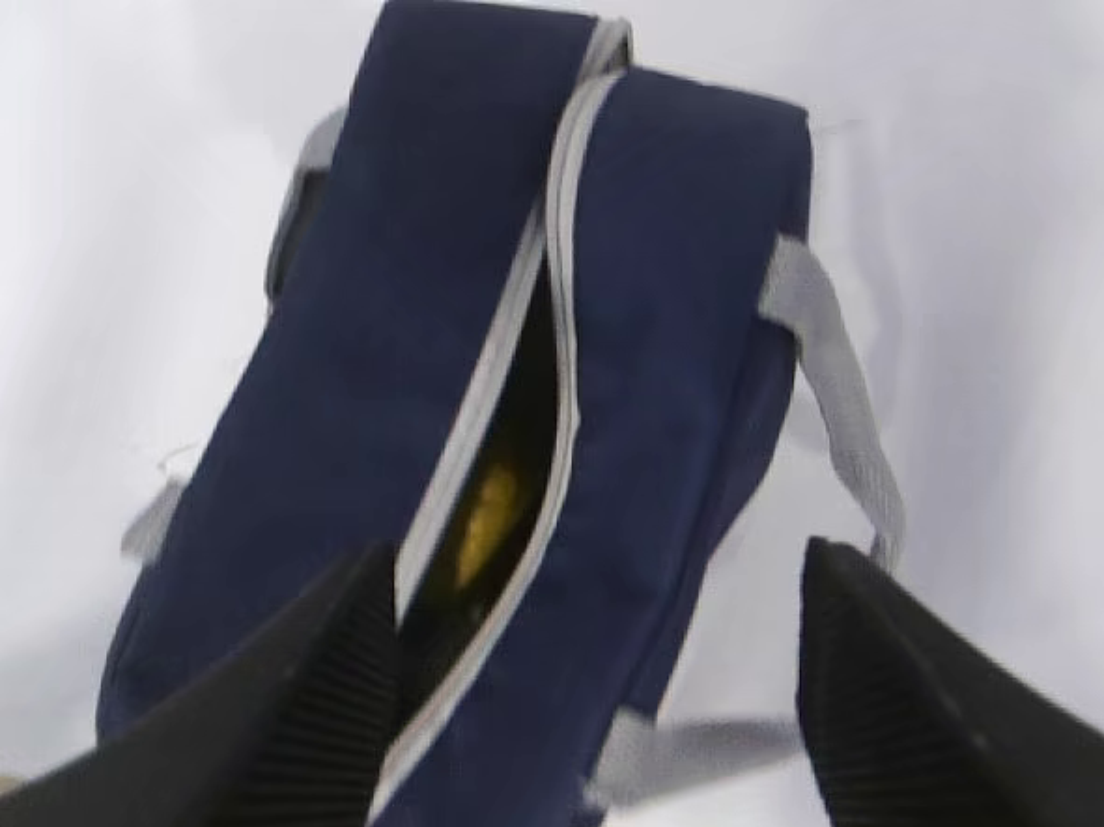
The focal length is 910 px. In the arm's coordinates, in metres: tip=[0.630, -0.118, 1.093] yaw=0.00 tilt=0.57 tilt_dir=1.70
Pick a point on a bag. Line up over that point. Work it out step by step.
Bag: at (654, 374)
Going straight down, the gripper lands at: (614, 581)
Gap right in the image ≈ 0.008 m
Gap up in the image ≈ 0.043 m
Image right, in the arm's axes = (cos(yaw), sin(yaw)) = (cos(0.00), sin(0.00)) = (1.000, 0.000)
Image up, in the arm's axes = (-sin(yaw), cos(yaw)) = (0.000, 1.000)
Move = gap right × image right + gap up × image up = 0.008 × (1.000, 0.000) + 0.043 × (0.000, 1.000) = (0.008, 0.043) m
Goal = tip + move = (0.630, -0.118) + (0.008, 0.043) = (0.638, -0.075) m
Distance to move = √(0.008² + 0.043²) = 0.044 m
Lined up to begin with (within 0.02 m)? 0.044 ≥ 0.02, so no
